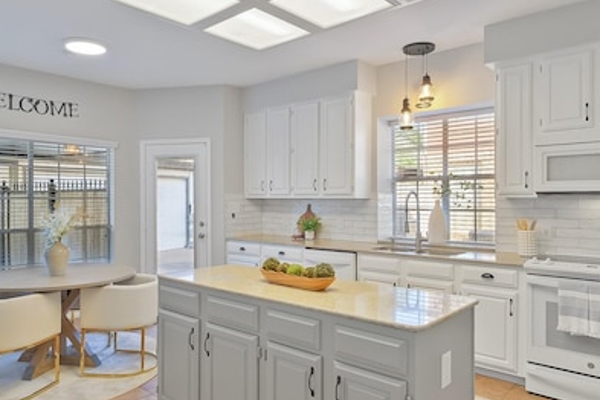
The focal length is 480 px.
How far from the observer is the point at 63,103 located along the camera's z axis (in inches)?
214

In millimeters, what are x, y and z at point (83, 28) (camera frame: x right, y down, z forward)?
(-1809, -1432, 3856)

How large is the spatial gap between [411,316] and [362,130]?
10.7 feet

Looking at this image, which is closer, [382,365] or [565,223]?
[382,365]

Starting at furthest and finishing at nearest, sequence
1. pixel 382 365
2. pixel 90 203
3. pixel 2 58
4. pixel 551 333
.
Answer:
pixel 90 203 > pixel 2 58 > pixel 551 333 > pixel 382 365

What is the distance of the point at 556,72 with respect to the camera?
144 inches

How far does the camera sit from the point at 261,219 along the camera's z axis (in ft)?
20.5

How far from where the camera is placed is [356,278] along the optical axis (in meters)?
4.53

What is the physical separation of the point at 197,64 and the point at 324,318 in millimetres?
3658

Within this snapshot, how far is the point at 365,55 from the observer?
15.6ft

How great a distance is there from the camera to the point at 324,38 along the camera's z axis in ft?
14.0

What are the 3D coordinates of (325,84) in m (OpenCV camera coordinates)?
(0.28, -1.27, 5.20)

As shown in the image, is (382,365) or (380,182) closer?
(382,365)

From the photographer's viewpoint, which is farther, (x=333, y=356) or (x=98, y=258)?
(x=98, y=258)

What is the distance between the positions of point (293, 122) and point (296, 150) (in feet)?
1.06

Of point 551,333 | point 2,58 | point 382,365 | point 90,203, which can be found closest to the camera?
point 382,365

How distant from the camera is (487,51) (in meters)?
3.96

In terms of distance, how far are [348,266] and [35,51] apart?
3648 millimetres

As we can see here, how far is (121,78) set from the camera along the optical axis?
552 cm

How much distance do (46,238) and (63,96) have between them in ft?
5.47

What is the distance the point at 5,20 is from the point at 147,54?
4.10ft

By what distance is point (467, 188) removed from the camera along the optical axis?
15.3 ft

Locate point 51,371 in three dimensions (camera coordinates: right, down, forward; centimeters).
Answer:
(-204, 141, 386)
